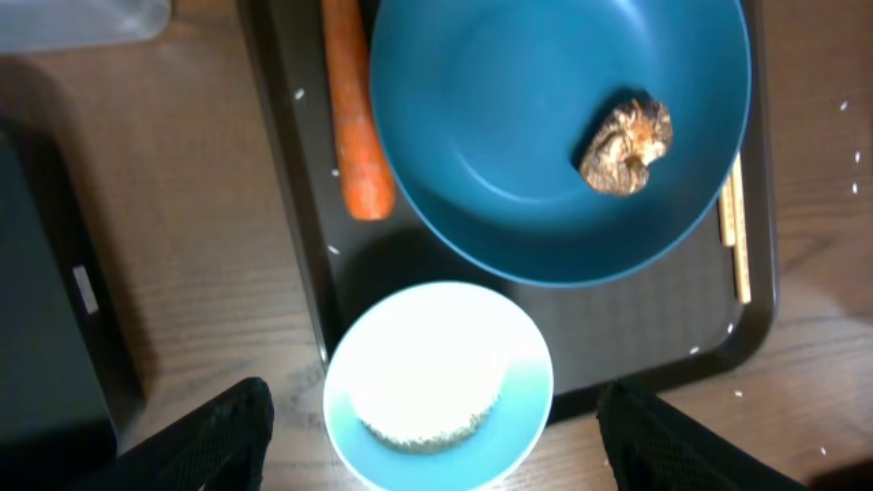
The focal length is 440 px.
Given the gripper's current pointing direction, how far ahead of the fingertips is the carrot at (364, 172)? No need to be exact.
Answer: 6 inches.
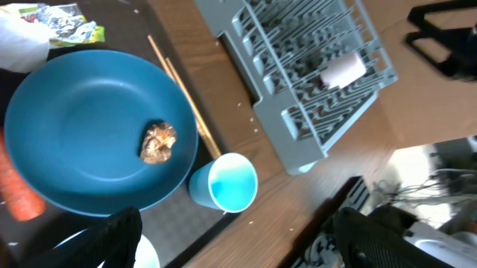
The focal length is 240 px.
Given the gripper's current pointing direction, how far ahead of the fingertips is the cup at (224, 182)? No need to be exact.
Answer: 9 inches.
